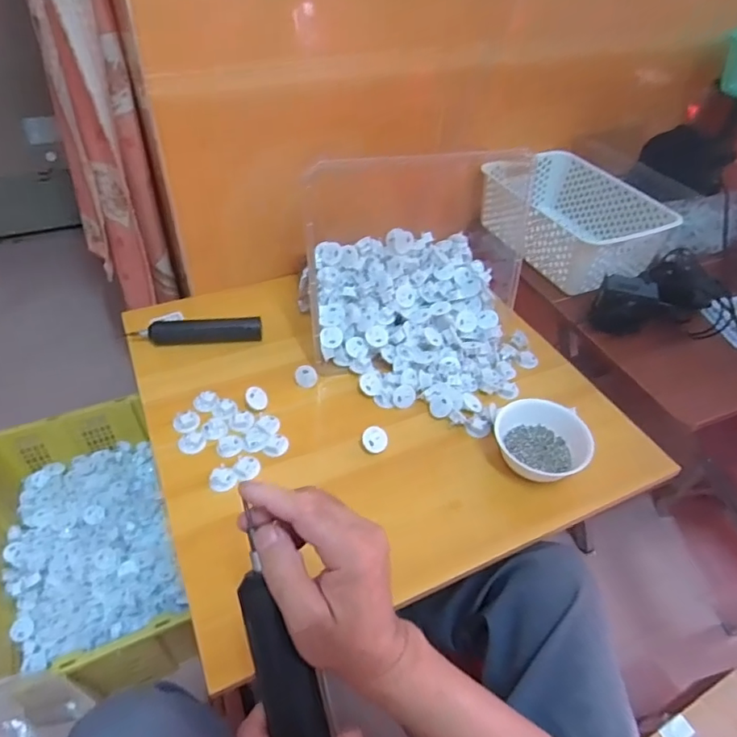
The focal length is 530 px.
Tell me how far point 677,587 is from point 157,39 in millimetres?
1335

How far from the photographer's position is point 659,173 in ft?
3.042

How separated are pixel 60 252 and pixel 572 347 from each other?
1.786 metres

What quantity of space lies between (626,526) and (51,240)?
1.991 metres

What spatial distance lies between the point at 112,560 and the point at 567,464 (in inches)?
28.06

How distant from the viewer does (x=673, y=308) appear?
866 mm

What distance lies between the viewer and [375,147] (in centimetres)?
87.3

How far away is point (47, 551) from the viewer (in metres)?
0.864

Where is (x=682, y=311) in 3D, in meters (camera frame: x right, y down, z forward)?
(0.505, -0.091, 0.848)

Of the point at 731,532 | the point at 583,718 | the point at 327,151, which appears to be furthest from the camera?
the point at 731,532

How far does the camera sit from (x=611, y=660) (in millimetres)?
531

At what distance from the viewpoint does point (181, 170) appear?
84.4cm

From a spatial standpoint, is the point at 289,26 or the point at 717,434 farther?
the point at 717,434

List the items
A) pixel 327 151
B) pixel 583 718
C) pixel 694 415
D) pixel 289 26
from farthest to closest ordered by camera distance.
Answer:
1. pixel 694 415
2. pixel 327 151
3. pixel 289 26
4. pixel 583 718

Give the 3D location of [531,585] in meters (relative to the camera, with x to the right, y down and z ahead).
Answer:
(0.178, 0.236, 0.575)

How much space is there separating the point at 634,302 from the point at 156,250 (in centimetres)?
80.2

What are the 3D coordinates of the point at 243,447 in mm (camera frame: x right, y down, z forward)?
(-154, 98, 653)

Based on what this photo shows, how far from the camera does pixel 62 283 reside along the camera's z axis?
77.03 inches

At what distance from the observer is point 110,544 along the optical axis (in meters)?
0.868

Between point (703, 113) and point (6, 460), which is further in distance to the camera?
point (703, 113)

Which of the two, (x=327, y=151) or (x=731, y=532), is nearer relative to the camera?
(x=327, y=151)

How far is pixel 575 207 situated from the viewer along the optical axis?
1.028m

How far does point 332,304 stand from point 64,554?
600 millimetres
